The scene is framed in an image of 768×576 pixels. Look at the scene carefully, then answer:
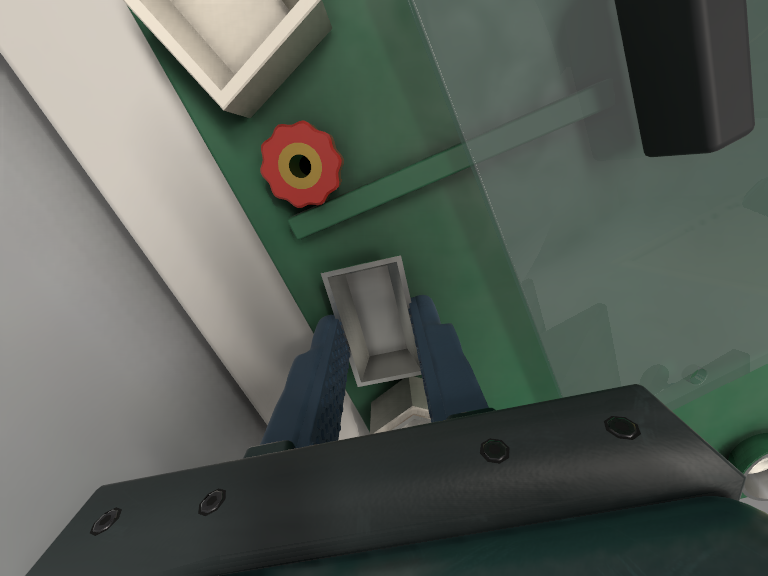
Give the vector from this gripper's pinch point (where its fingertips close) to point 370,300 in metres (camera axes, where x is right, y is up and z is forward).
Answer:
(-0.004, 0.011, 0.004)

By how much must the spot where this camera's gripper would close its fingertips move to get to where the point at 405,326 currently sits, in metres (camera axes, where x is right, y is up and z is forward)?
(0.013, -0.002, 0.003)

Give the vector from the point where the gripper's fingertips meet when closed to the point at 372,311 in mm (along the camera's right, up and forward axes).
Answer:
(-3, 5, 6)

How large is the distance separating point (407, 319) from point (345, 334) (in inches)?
1.14

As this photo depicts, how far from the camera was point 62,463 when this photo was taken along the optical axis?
10.7 cm

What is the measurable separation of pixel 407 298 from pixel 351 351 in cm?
3.7

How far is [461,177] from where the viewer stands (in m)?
0.144

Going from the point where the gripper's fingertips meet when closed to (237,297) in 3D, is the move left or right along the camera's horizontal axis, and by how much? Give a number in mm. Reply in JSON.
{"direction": "left", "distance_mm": 76}

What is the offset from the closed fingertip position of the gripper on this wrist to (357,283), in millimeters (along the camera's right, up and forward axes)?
(-10, 19, 0)

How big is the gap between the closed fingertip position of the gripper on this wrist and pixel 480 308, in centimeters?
5.6

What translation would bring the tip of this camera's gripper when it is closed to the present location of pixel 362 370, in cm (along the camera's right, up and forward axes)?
(-0.8, -2.4, 0.7)

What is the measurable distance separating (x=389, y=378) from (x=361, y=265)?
2.31 inches

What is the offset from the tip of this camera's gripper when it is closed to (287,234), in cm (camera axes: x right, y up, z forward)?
(-4.3, 4.2, 0.1)

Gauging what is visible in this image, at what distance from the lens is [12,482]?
9.4 cm

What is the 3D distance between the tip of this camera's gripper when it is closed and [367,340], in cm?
1.6

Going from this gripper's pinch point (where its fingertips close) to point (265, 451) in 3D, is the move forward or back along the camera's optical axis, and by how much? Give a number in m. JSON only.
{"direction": "back", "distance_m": 0.074}

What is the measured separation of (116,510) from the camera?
0.060 metres

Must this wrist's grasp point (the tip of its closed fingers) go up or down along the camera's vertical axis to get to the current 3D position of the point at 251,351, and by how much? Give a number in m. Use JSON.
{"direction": "down", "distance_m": 0.020}

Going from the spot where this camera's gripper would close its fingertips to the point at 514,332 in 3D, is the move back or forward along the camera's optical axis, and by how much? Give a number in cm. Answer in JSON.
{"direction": "forward", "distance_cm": 2.3}

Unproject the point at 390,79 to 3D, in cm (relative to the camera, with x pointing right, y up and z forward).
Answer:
(0.3, 8.4, 13.0)
